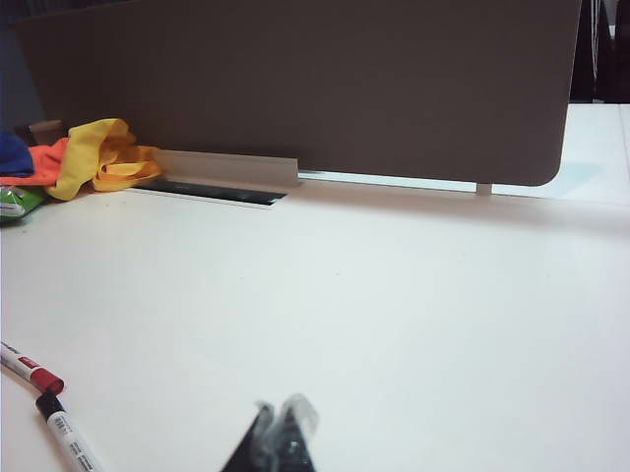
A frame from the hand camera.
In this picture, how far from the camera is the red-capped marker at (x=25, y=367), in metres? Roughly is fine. approx. 0.41 metres
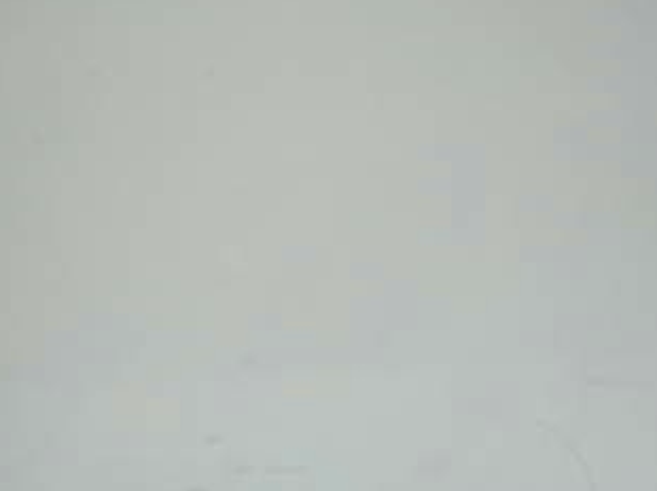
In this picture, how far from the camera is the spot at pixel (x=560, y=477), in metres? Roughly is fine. approx. 0.25 metres
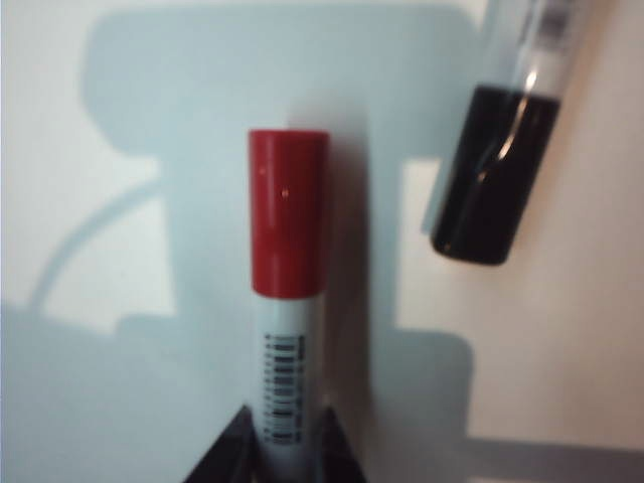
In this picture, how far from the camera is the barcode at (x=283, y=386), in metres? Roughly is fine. approx. 0.09 metres
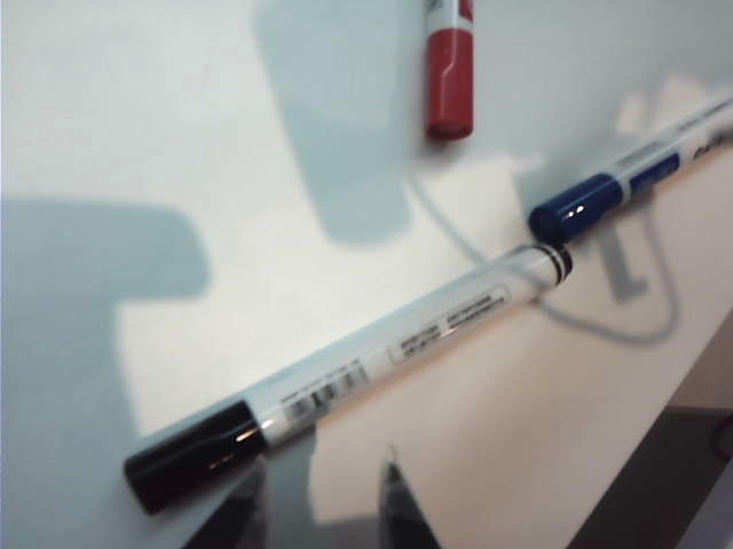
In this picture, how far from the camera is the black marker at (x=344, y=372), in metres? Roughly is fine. approx. 0.14 metres
